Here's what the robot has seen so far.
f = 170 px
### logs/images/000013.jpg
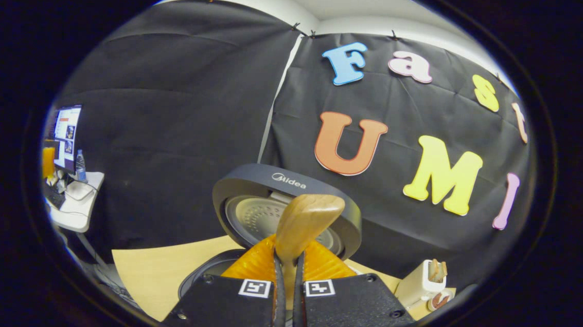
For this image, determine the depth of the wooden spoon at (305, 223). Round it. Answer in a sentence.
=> The depth is 9 centimetres.
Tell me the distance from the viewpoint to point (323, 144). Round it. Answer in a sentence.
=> Its depth is about 75 centimetres.
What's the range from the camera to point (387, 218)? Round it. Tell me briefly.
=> Somewhere near 57 centimetres.
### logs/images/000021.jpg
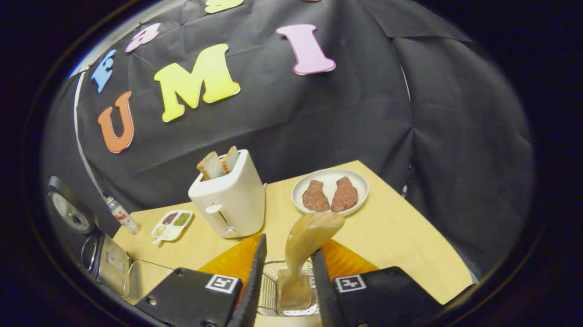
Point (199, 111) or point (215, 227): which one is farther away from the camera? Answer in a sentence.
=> The more distant is point (199, 111).
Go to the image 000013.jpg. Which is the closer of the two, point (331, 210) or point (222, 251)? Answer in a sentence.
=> Pretty sure it's point (331, 210).
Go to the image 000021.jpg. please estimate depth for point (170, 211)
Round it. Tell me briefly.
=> 47 centimetres or so.
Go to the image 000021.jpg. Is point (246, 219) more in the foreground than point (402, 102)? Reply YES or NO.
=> YES
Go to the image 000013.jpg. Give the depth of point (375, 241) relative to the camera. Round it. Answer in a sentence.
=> It's about 57 centimetres away.
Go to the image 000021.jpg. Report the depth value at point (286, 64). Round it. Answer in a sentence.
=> I'd estimate 52 centimetres.
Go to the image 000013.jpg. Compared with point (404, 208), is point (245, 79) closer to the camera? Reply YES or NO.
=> NO
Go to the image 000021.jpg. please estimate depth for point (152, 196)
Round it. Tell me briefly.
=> 58 centimetres.
